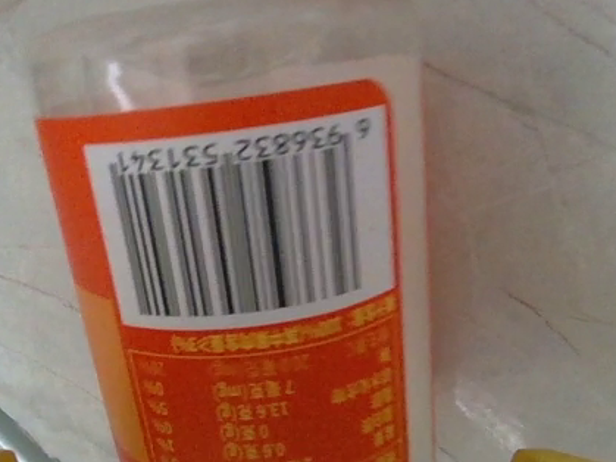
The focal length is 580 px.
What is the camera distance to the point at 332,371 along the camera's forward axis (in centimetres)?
7.5

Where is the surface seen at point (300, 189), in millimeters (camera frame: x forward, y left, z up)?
(68, 1, 5)

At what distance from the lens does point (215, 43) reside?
0.222 feet

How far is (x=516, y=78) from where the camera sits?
11.1 centimetres

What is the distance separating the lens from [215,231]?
6.7cm

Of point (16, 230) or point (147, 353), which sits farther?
point (16, 230)

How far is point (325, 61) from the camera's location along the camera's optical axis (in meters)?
0.069

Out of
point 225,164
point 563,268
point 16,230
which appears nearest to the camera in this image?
point 225,164

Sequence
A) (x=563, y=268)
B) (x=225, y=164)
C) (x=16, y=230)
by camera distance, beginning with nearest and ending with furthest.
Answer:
(x=225, y=164) → (x=563, y=268) → (x=16, y=230)

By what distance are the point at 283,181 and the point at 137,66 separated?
0.070ft

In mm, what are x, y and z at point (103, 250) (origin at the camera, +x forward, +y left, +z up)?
(71, 26, -2)

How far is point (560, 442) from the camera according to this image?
0.407 feet

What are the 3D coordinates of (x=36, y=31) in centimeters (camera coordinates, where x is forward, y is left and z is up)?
(13.7, 6.6, 4.9)

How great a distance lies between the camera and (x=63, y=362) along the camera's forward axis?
160 millimetres

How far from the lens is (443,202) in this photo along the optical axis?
0.120 m

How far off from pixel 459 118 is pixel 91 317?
0.077 metres

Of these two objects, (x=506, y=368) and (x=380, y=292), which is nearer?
(x=380, y=292)

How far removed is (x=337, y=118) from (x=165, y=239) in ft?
0.080

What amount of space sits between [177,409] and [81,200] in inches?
1.19

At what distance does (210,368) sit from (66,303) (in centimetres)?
9.9

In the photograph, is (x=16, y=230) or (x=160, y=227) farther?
(x=16, y=230)

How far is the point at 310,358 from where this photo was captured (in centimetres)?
7.3

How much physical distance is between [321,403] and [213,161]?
0.035 metres
